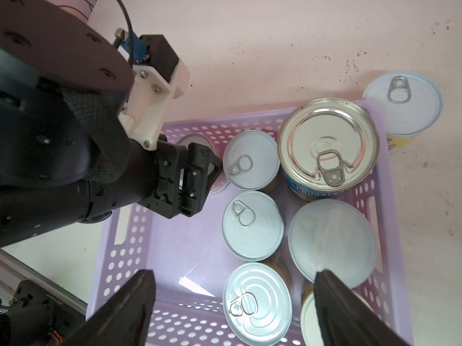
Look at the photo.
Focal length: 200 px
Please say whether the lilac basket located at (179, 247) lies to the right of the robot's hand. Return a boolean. False
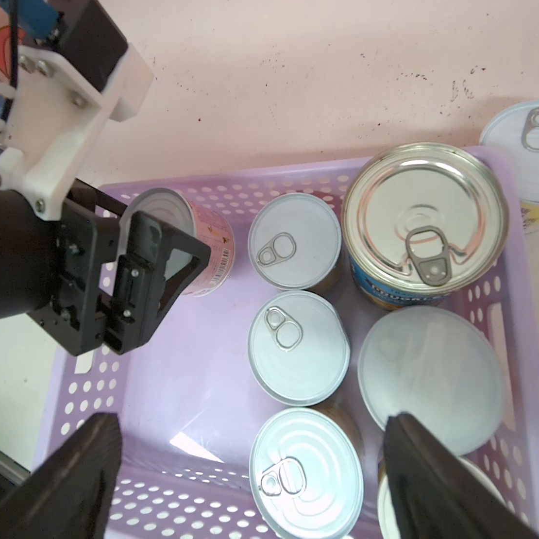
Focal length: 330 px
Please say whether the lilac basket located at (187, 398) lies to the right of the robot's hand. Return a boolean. False
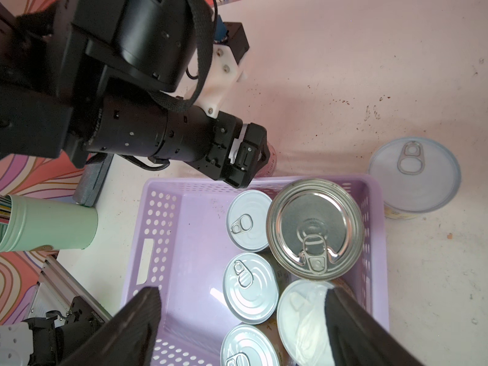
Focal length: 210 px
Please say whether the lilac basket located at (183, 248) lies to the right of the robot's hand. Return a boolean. False
